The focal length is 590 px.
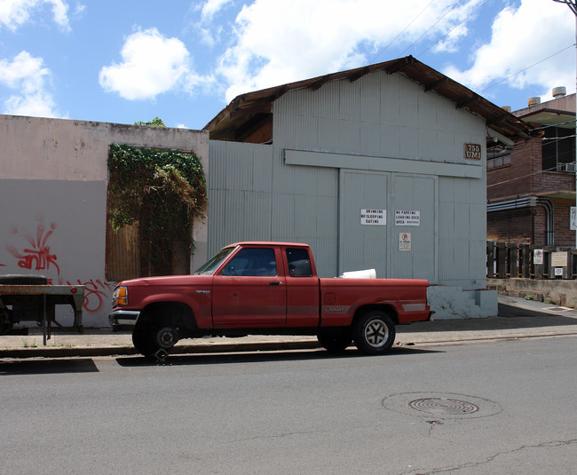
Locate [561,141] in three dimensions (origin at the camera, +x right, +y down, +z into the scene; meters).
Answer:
(11.64, -4.09, 25.28)

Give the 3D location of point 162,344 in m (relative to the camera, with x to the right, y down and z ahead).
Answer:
(-1.92, 1.63, 9.06)

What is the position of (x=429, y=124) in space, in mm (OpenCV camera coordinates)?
(3937, -3155, 16594)

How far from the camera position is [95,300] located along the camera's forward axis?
12992mm

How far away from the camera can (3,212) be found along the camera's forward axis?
41.1 ft

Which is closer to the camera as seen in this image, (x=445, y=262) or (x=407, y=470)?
(x=407, y=470)

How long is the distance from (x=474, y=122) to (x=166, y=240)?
9512 millimetres

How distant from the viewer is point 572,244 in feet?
83.8

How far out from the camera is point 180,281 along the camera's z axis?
359 inches

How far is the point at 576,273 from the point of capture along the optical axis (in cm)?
2027

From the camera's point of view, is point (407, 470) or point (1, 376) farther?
point (1, 376)

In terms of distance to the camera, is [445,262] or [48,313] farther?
[445,262]

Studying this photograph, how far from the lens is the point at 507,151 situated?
84.7 ft

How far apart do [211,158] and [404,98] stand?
5.73 meters

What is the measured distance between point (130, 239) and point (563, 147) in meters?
19.7

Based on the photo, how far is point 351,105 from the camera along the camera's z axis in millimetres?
15758

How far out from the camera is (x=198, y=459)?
14.8ft

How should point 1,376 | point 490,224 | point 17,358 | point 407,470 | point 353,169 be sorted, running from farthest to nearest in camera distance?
point 490,224, point 353,169, point 17,358, point 1,376, point 407,470

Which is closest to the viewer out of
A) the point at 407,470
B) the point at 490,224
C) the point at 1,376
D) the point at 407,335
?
the point at 407,470

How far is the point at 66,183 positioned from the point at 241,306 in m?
5.92

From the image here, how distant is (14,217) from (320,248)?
7.24 meters

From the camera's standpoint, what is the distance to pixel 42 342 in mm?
10586

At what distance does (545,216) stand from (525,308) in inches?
324
